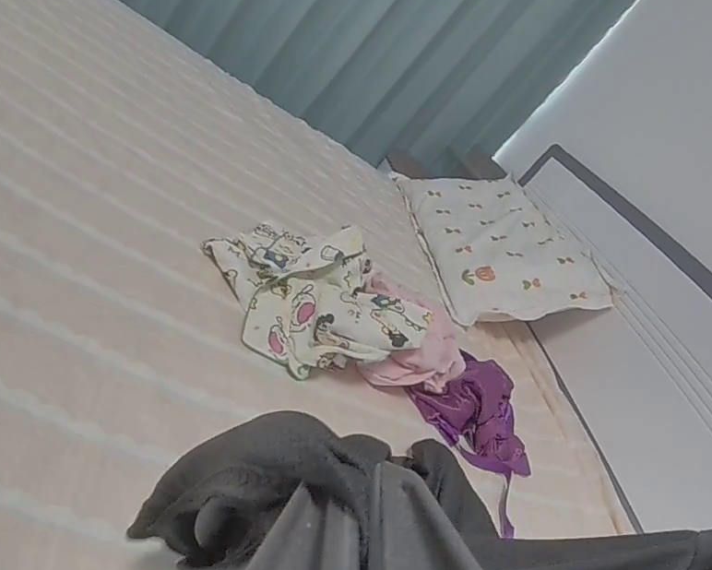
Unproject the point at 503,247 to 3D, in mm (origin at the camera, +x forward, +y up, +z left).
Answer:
(1192, 91, -376)

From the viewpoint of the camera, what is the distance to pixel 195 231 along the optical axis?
0.641 metres

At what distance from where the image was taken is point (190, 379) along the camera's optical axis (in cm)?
46.2

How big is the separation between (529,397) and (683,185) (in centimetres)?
68.0

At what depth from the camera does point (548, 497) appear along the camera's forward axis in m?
0.740

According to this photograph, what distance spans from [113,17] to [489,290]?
3.725 ft

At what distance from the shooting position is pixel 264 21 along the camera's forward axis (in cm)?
149.2

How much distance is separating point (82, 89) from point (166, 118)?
169mm

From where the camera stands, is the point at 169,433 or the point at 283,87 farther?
the point at 283,87

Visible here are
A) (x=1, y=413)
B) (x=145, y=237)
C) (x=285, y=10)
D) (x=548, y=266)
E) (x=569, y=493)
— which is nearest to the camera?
(x=1, y=413)

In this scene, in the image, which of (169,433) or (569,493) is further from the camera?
(569,493)

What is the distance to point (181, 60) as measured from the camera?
1.090 m

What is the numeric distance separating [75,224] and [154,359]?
186mm

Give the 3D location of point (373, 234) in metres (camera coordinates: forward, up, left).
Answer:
(1.087, 0.114, -0.041)

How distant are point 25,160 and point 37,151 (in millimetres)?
28

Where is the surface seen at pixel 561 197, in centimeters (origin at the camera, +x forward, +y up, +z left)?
(139.8, 26.1, -63.8)

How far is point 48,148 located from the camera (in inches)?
21.11

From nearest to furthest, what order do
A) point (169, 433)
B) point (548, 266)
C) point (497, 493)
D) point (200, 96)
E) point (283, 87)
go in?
1. point (169, 433)
2. point (497, 493)
3. point (200, 96)
4. point (548, 266)
5. point (283, 87)

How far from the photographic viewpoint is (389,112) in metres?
1.758

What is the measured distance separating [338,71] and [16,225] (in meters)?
1.435

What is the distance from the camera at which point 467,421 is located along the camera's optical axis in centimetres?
69.9

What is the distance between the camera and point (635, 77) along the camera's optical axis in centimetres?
135.9

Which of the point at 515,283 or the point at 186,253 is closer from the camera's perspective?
the point at 186,253
